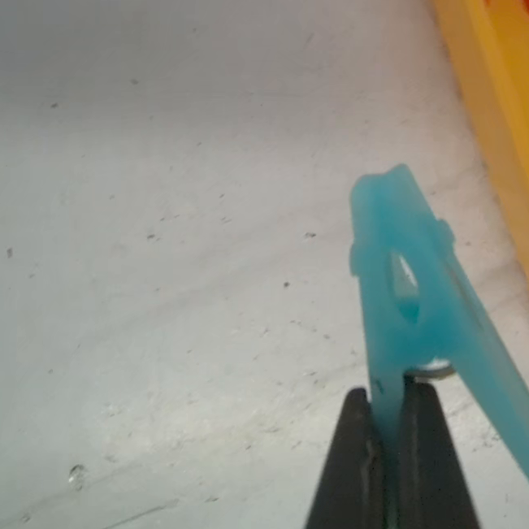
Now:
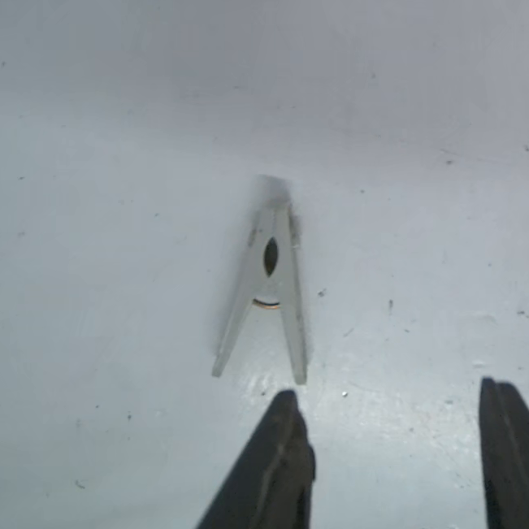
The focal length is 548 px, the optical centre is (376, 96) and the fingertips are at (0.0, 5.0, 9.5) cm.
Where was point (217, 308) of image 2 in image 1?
out of view
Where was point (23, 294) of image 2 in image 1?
out of view
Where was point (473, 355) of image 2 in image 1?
[106, 286]
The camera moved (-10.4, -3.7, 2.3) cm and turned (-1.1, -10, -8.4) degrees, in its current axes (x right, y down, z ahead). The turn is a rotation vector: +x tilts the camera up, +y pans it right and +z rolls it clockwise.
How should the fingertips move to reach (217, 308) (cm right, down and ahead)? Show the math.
Match in image 1: out of view, so can't triangulate
Depth ≈ 18.4 cm
Right of the camera ≈ -5.4 cm
Down from the camera ≈ 6.7 cm
Offset = (right, down, depth) − fingertips = (-5.4, 6.7, 18.4) − (0.0, 5.0, 9.5) = (-5.4, 1.7, 8.9) cm
Between the fingers? no
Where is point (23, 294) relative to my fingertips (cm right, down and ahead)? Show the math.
Match in image 1: out of view, so can't triangulate
Depth ≈ 18.0 cm
Right of the camera ≈ -11.6 cm
Down from the camera ≈ 6.1 cm
Offset = (right, down, depth) − fingertips = (-11.6, 6.1, 18.0) − (0.0, 5.0, 9.5) = (-11.6, 1.1, 8.5) cm
Between the fingers? no
